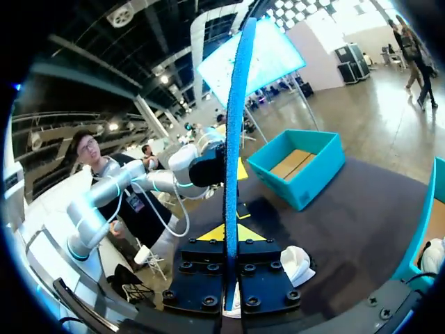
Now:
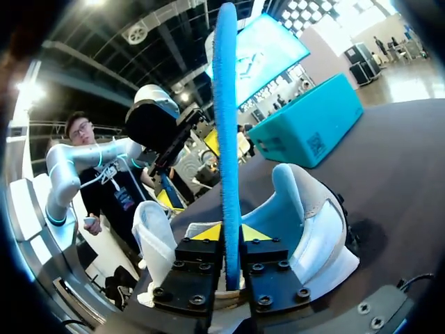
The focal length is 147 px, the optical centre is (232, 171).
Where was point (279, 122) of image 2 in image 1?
[283, 184]
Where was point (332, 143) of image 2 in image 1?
[314, 194]
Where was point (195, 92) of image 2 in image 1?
[175, 75]
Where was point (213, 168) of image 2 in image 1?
hidden
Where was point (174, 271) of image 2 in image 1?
on the gripper
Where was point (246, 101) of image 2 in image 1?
hidden
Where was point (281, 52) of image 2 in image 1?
[277, 59]
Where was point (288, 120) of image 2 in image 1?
[290, 187]
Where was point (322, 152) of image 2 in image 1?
[306, 201]
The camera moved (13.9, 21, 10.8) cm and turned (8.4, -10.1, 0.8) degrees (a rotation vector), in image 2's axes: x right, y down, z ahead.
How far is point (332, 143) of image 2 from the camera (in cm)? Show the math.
In image 1: (314, 194)
Lens distortion: too large to triangulate
Depth ≈ 28.8 cm
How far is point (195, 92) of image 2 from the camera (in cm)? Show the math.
In image 1: (175, 75)
Lens distortion: too large to triangulate
Depth ≈ 576.3 cm
